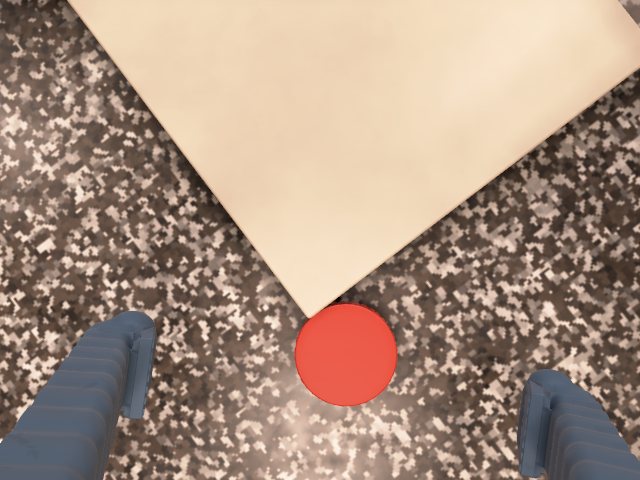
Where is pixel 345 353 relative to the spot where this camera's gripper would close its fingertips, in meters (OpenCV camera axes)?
(0.007, -0.009, 0.038)

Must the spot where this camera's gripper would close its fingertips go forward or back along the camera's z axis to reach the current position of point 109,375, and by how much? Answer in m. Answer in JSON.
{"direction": "back", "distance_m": 0.097}

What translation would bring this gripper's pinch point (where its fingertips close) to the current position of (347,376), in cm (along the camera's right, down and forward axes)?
(0.9, 0.5, 3.7)

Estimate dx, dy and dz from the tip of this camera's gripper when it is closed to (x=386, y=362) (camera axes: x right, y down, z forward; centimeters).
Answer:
(3.2, -0.3, 3.7)

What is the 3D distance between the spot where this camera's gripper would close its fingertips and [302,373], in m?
0.042

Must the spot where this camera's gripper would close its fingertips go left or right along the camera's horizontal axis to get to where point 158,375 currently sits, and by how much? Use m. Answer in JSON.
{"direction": "left", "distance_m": 0.108}

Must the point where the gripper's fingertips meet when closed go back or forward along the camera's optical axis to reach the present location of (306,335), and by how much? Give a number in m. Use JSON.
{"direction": "forward", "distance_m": 0.038}

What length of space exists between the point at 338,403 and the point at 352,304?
59 mm

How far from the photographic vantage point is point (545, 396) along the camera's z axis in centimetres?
24.8

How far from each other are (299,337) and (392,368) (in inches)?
2.28

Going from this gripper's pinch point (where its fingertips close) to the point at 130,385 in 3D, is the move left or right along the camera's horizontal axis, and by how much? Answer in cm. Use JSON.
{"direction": "left", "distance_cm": 9.4}

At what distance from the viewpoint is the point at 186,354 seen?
34.7cm

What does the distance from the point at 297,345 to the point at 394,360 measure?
0.058 m

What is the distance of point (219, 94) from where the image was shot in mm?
334

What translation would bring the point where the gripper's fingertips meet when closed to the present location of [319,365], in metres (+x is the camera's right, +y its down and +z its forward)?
(-0.008, -0.001, 0.038)

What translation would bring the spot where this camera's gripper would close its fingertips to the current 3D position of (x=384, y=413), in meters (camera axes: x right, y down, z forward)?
(0.032, 0.031, 0.050)

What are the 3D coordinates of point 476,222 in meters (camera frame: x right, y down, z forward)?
(0.097, -0.011, 0.344)

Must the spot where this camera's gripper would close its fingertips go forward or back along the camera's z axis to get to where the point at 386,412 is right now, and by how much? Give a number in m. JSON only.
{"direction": "forward", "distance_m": 0.050}

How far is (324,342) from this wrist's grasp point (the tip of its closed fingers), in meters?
0.041

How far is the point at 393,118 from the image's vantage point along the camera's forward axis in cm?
33.1
